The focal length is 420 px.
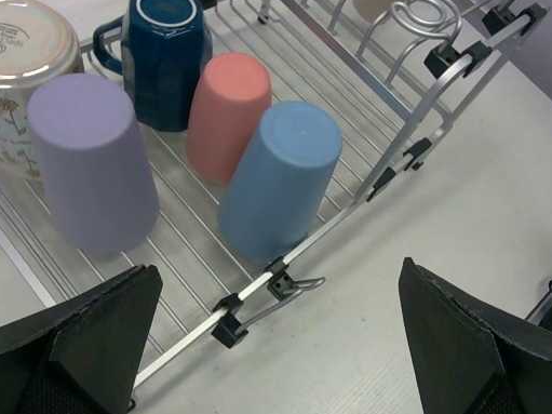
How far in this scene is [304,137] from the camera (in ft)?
0.942

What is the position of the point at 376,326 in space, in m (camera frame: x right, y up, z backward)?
(0.102, -0.122, -0.419)

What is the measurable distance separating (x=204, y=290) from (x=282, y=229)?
113 millimetres

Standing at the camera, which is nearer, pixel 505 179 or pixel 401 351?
pixel 401 351

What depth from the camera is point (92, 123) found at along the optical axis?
0.842ft

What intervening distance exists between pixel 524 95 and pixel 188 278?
592 millimetres

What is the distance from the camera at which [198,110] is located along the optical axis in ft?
1.150

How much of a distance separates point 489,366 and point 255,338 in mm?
329

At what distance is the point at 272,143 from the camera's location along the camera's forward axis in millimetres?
279

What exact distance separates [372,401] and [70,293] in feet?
0.947

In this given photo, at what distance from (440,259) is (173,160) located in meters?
0.318

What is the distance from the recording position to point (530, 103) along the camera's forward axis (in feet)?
2.117

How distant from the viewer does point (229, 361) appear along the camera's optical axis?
14.78 inches

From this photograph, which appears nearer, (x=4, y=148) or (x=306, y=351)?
(x=4, y=148)

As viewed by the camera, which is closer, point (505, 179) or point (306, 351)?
point (306, 351)

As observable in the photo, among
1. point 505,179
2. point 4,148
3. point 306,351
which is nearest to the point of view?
point 4,148

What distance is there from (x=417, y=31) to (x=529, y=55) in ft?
1.941

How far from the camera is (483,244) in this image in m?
0.496

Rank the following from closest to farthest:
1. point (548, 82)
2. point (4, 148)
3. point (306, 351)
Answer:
point (4, 148)
point (306, 351)
point (548, 82)

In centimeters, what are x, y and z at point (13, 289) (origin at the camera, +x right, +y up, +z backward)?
(-22.4, -7.0, -36.6)

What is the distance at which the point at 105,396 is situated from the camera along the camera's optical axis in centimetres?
10.9

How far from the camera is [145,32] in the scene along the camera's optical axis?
1.098 ft

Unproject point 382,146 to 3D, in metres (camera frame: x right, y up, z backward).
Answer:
(0.134, 0.076, -0.524)
